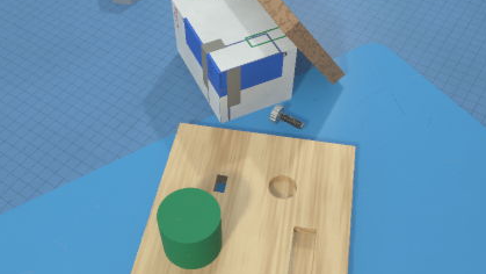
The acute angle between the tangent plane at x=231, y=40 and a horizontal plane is 0 deg.
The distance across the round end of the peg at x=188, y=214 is 37 mm.
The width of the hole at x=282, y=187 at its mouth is 19 mm.
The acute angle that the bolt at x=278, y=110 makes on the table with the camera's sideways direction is 33 deg.
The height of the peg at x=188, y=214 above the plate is 34 mm.
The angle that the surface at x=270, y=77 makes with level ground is 90 deg.
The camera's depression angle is 50 deg.
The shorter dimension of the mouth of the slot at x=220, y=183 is 8 mm.
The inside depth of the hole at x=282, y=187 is 7 mm.
